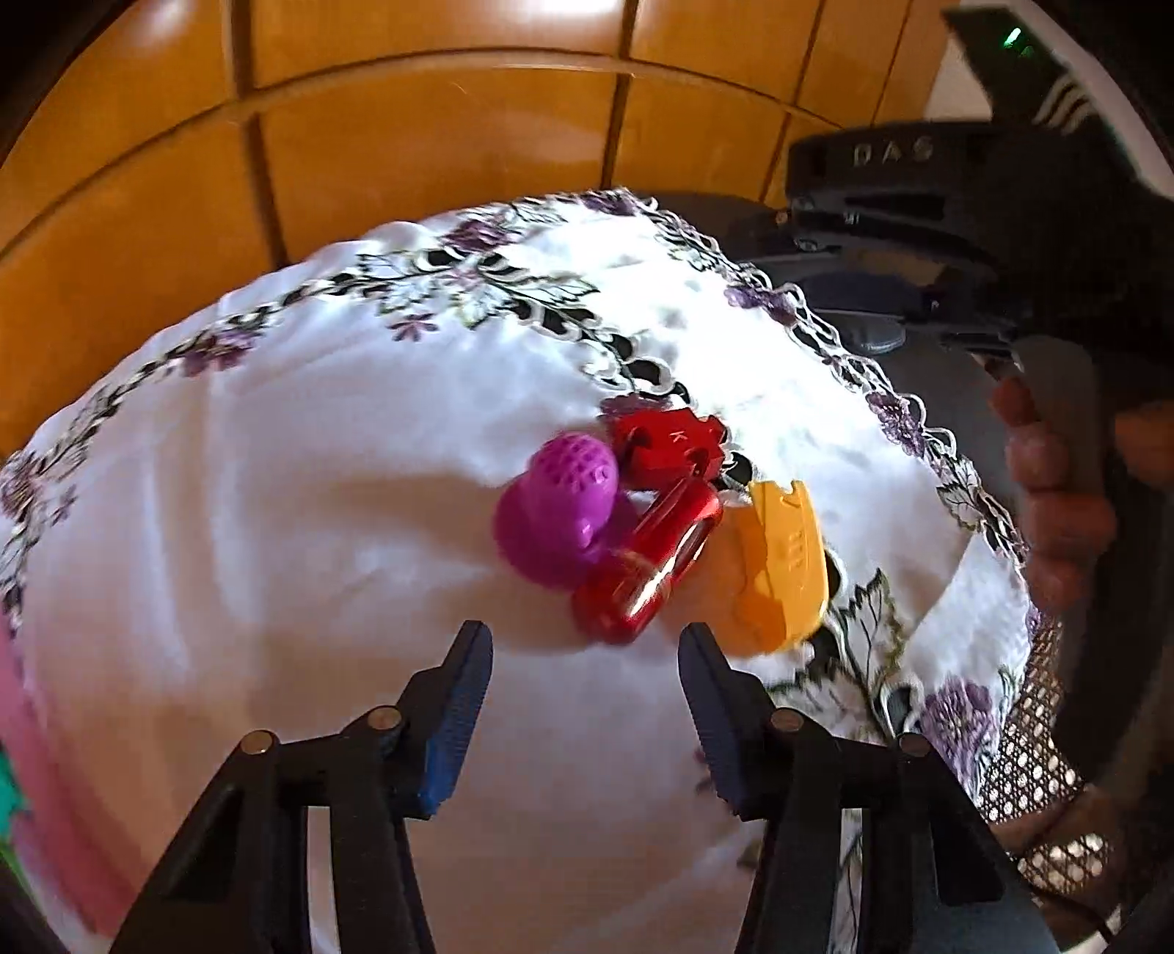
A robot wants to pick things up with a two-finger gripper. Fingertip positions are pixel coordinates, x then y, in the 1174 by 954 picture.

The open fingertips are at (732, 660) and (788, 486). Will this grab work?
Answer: Yes

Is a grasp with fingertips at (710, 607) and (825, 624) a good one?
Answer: Yes

